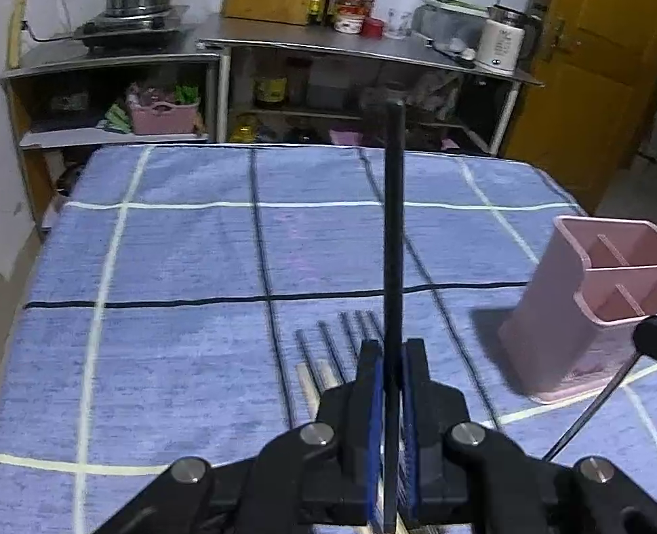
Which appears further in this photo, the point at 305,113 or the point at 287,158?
the point at 305,113

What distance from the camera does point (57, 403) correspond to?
266 millimetres

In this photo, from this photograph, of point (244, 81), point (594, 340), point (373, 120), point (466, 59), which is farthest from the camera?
point (373, 120)

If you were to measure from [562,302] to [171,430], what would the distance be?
31.3cm

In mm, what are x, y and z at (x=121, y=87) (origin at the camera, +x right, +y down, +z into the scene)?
(-685, -554, 1135)

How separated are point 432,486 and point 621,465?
342 millimetres

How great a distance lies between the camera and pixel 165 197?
476mm

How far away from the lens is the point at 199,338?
34.0cm

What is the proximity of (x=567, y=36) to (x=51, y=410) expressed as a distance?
1782mm

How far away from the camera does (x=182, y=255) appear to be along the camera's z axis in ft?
1.344

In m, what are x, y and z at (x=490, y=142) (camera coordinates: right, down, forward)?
(0.620, -0.481, 1.478)

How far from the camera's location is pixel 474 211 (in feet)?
1.805

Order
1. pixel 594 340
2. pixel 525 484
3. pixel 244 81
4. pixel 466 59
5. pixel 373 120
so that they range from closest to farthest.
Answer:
pixel 525 484 → pixel 594 340 → pixel 466 59 → pixel 244 81 → pixel 373 120

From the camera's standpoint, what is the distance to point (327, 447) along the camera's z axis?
0.248 feet

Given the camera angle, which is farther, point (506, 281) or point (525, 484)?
point (506, 281)

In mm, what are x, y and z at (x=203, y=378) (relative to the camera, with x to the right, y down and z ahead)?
(-100, 88, 313)

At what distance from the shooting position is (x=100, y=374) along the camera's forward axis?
29.4cm

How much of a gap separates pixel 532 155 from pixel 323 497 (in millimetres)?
1841

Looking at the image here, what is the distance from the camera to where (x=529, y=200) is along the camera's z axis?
594mm

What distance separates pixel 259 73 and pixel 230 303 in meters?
1.281

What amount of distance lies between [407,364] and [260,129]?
1.618 metres

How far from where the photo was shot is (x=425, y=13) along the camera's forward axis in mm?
1376

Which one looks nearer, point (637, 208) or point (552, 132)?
point (552, 132)
